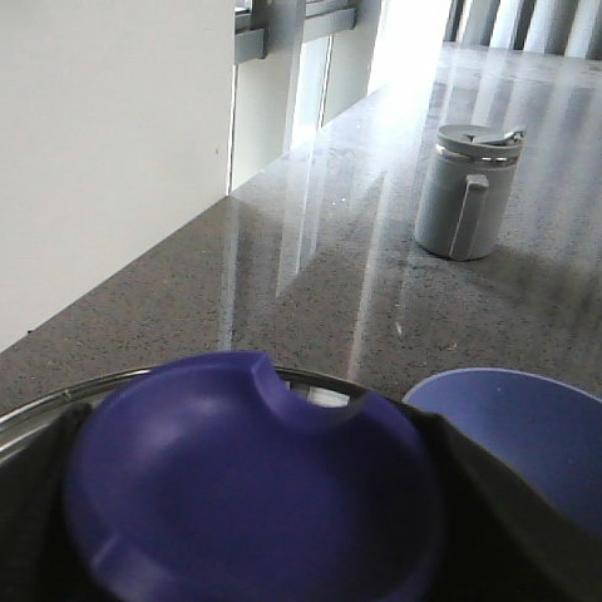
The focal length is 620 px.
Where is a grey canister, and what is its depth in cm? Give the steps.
Location: (474, 162)
Endpoints: (449, 257), (483, 127)
Apparent size = √((483 − 449)² + (257 − 127)²) = 134 px
True size ≈ 14.0 cm
Distance = focal length × true size ÷ apparent size = 620 × 14.0 ÷ 134 = 64.8 cm
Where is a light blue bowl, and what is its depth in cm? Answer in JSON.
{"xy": [588, 458], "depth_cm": 35.5}
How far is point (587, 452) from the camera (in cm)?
35.7
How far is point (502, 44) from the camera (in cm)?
212.4
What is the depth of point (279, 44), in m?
1.500
